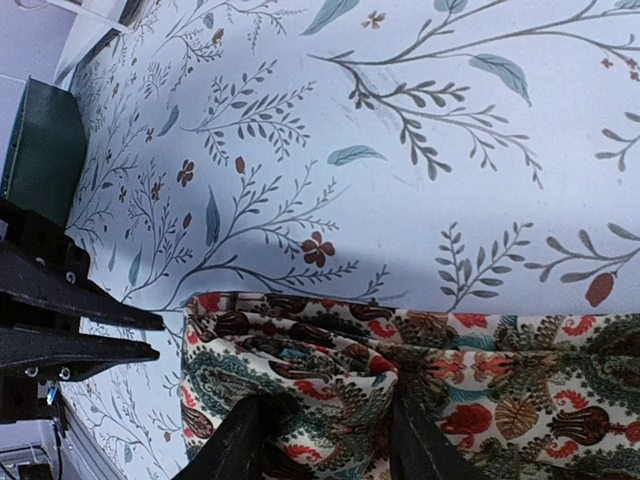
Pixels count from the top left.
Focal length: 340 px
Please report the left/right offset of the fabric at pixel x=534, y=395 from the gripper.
6.0 cm to the right.
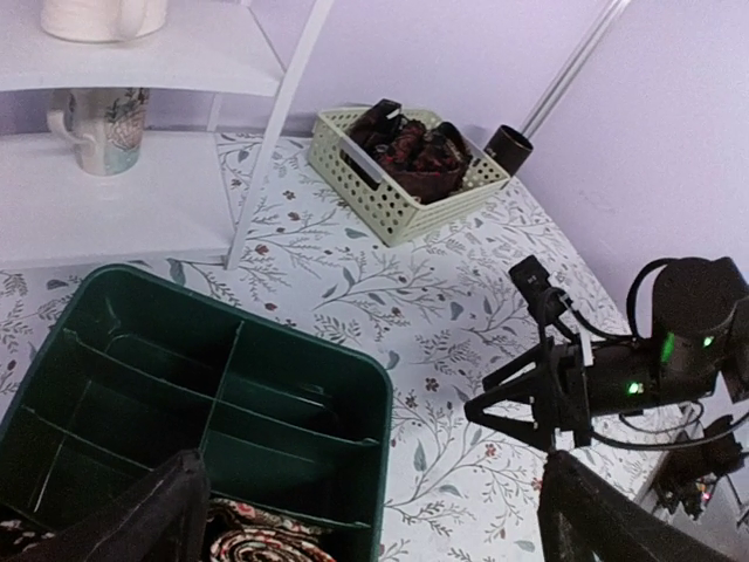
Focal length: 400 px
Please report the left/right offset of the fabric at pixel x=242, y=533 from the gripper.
7.6 cm to the left.
